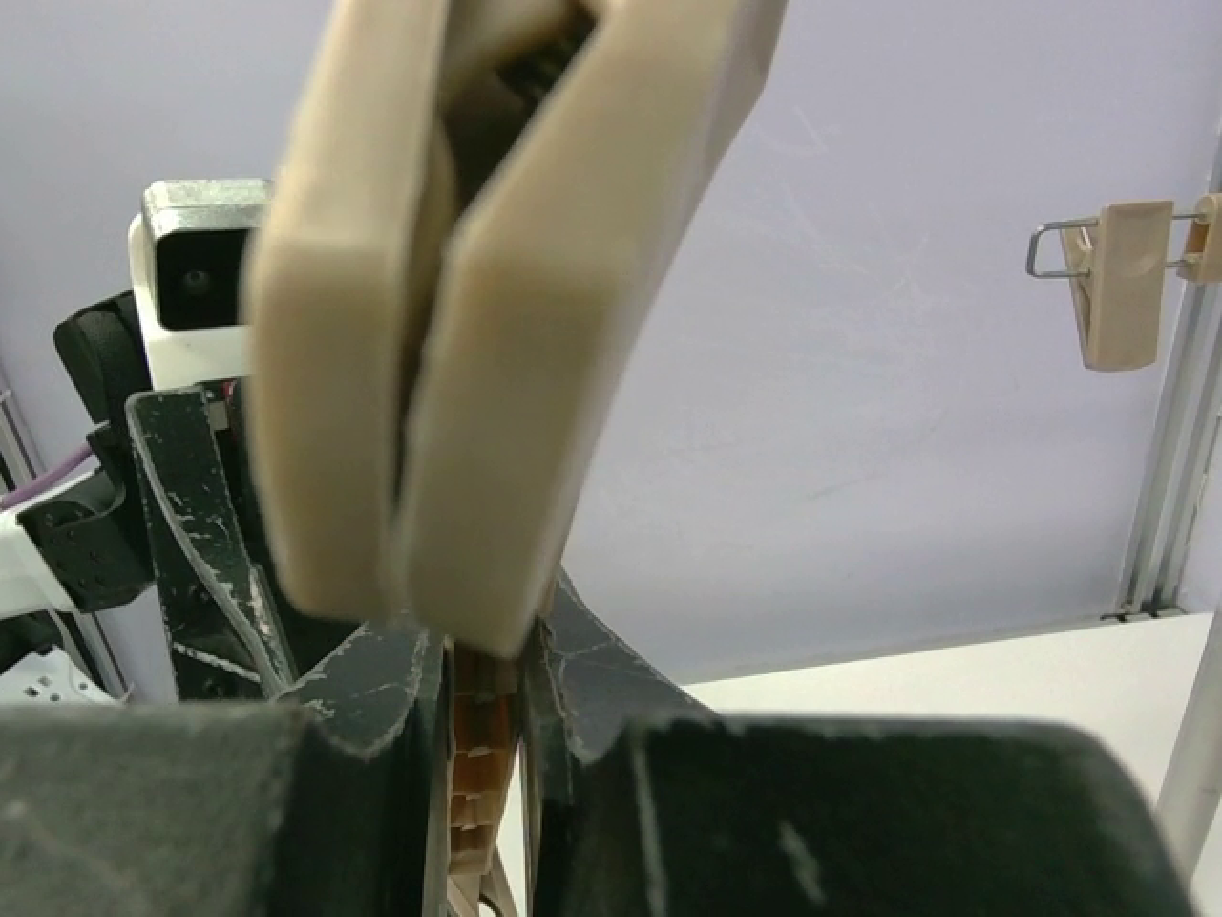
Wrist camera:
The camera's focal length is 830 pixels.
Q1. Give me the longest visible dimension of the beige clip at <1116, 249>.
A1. 5.2 centimeters

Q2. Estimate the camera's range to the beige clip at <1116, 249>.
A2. 25.6 centimeters

